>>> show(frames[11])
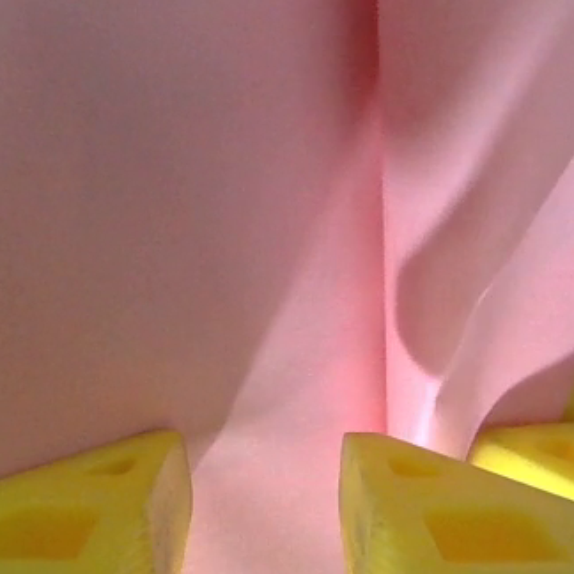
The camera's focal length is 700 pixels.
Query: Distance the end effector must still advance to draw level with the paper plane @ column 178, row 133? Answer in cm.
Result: approx. 0.7 centimetres
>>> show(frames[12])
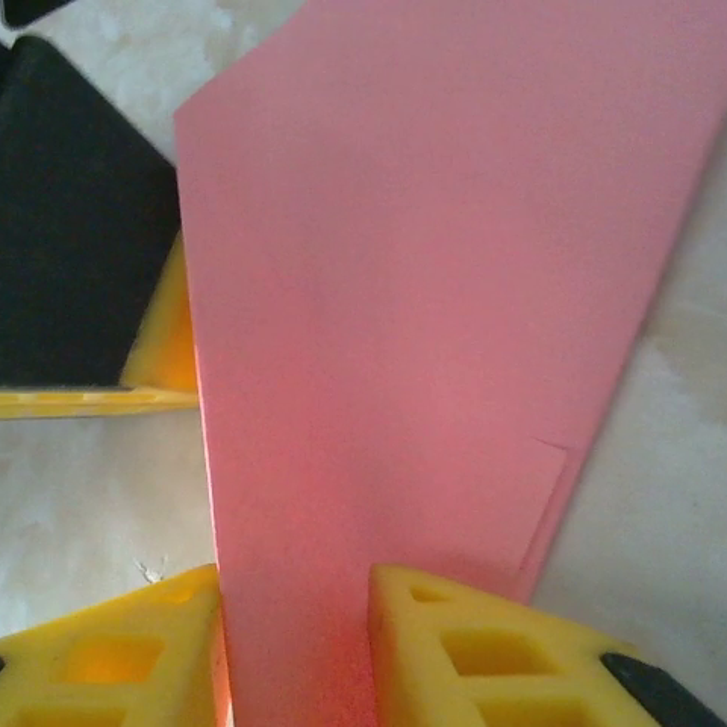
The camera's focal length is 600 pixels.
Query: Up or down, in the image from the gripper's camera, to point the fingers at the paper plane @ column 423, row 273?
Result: up
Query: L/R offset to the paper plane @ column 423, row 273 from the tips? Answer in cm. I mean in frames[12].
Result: 2.4 centimetres to the right
